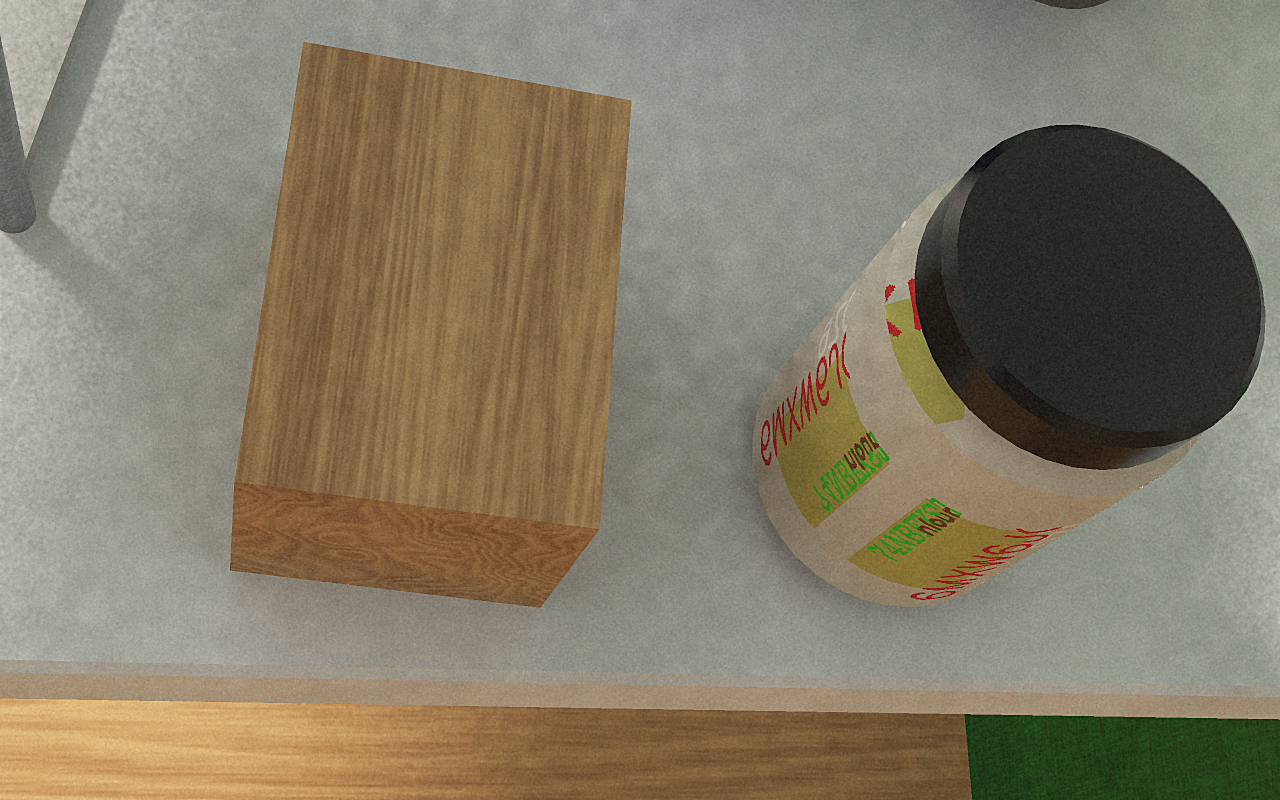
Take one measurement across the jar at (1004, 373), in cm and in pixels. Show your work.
Physical size: about 5.9 cm
Edge pixels: (898, 229), (1104, 509)
Size in pixels = sqrt((1104 - 898)^2 + (509 - 229)^2) = 348 px
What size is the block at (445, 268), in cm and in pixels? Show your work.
Physical size: about 10.0 cm
Edge pixels: (406, 591), (469, 71)
Size in pixels = sqrt((469 - 406)^2 + (591 - 71)^2) = 524 px
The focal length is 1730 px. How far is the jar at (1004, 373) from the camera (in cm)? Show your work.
Distance from the camera = focal length * physical size / size in pixels = 1730 * 5.9 / 348 = 29.3 cm
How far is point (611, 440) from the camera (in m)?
0.360
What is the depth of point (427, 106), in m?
0.313
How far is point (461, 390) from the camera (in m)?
0.295
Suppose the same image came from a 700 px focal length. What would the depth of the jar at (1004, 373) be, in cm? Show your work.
Distance from the camera = focal length * physical size / size in pixels = 700 * 5.9 / 348 = 11.9 cm
